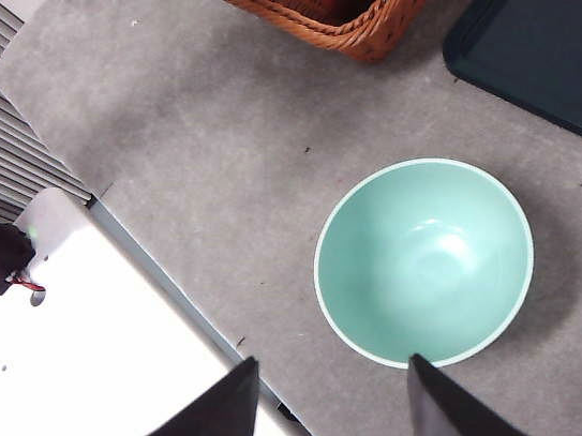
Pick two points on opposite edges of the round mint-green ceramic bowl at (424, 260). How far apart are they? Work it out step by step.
Actual span ≈ 12.2 cm
Edge pixels: (314, 263), (534, 263)
Apparent span = 534 - 314 = 220 px
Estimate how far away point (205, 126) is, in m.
0.435
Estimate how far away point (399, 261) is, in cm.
32.2
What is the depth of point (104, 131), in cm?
48.7
